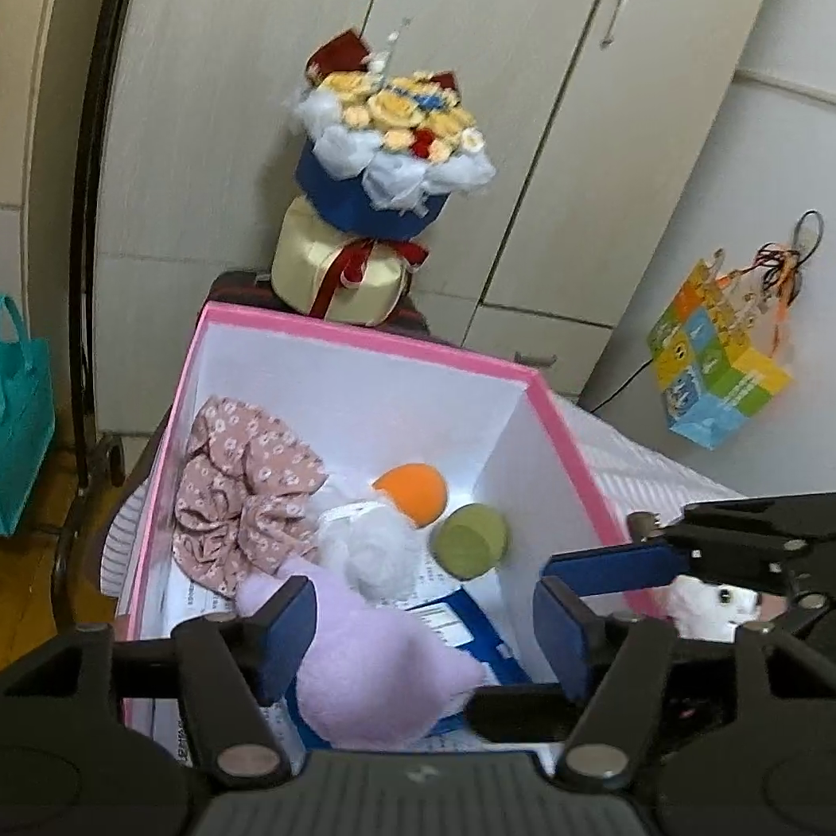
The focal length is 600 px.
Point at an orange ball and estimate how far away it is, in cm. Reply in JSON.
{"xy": [418, 488], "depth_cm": 35.9}
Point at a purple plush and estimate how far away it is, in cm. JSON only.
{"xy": [379, 679], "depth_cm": 22.1}
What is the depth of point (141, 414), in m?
1.064
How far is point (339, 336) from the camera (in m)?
0.325
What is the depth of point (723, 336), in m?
0.814
